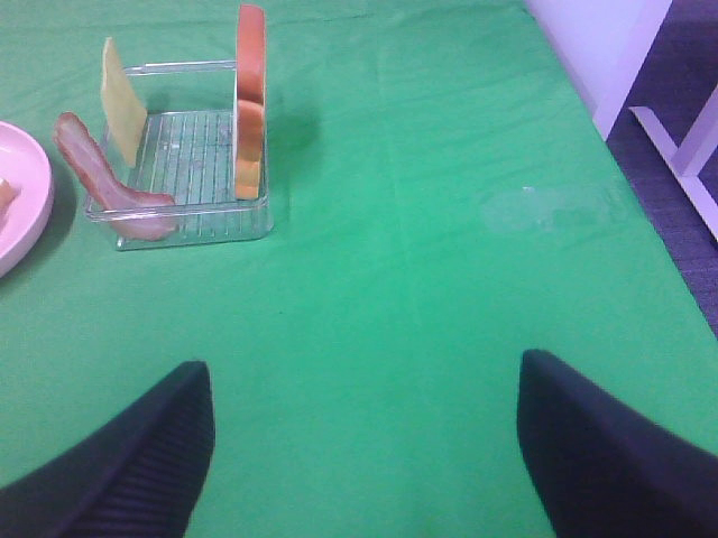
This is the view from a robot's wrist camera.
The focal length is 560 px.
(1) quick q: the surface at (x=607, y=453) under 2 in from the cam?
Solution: Nope
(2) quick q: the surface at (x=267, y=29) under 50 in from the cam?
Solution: Yep
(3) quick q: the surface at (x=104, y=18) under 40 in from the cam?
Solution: Yep
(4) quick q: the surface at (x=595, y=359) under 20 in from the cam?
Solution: Yep
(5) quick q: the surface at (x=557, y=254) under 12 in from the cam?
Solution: Nope
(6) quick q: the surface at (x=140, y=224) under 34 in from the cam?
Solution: Yep
